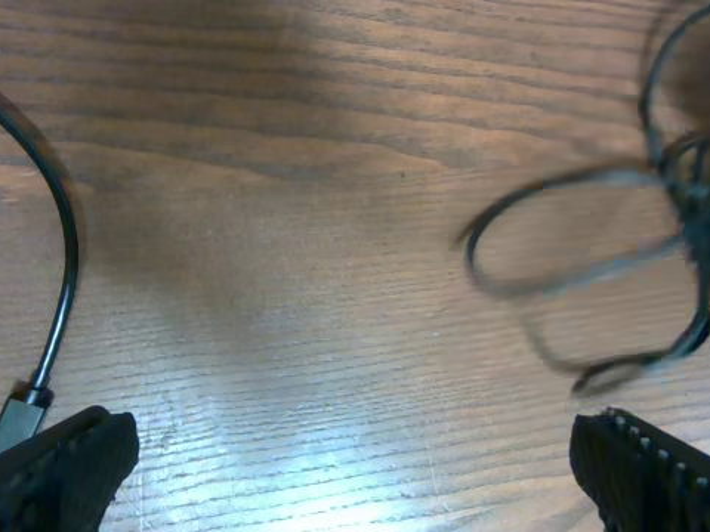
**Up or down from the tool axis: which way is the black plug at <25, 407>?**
Down

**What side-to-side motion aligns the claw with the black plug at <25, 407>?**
Left 13 centimetres

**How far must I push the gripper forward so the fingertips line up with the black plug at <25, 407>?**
7 centimetres

